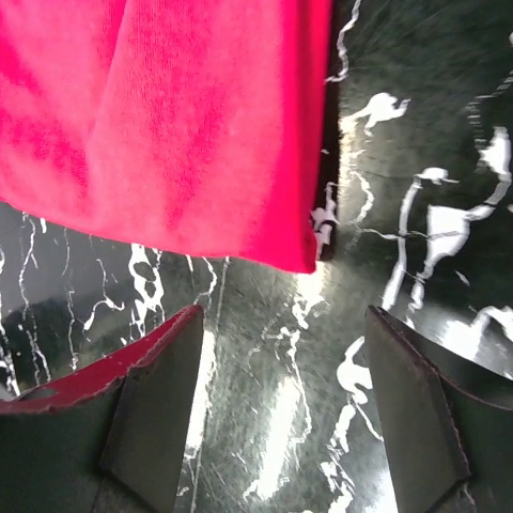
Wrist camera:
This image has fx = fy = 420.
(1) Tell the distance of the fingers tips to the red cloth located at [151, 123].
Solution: 0.093 meters
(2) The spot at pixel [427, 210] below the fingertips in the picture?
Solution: no
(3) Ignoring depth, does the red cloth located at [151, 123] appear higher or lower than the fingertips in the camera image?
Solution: higher
